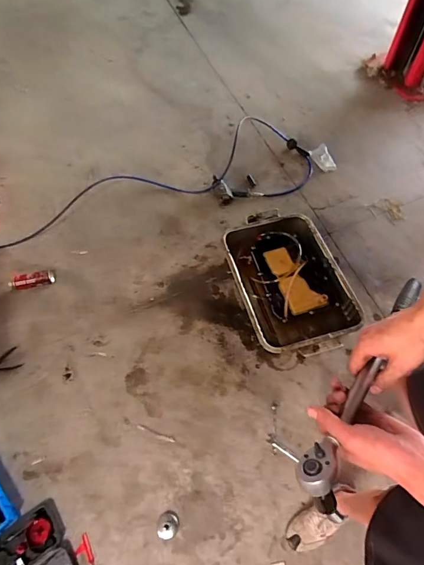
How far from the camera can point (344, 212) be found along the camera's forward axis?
6.579 ft

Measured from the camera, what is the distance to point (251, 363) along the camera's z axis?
59.06 inches

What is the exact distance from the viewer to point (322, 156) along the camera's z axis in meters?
2.255

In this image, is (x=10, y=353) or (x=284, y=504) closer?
(x=284, y=504)

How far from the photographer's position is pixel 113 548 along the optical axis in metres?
1.157

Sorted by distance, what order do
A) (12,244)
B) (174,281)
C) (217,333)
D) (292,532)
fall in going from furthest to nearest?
1. (12,244)
2. (174,281)
3. (217,333)
4. (292,532)

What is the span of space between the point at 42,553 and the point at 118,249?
1.252 metres

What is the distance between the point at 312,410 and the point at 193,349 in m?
1.119

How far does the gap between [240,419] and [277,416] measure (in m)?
0.139

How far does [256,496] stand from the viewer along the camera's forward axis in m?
1.235

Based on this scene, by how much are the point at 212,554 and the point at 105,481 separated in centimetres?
42.5

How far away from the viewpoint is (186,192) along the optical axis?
209.9cm

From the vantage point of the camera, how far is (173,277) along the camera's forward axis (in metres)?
1.785

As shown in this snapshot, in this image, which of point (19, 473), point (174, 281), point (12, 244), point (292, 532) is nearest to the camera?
point (292, 532)

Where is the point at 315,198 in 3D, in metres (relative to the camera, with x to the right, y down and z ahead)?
(0.582, -0.475, 2.053)

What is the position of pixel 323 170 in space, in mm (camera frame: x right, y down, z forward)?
(673, -682, 2211)

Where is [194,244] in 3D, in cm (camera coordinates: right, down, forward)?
(-9.3, -20.3, 188.8)

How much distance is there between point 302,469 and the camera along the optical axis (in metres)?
0.406

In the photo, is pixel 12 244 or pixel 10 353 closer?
pixel 10 353

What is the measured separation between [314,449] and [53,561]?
3.740 ft

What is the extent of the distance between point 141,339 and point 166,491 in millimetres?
590

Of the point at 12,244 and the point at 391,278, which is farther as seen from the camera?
the point at 12,244

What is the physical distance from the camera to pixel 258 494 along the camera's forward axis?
123.9 cm
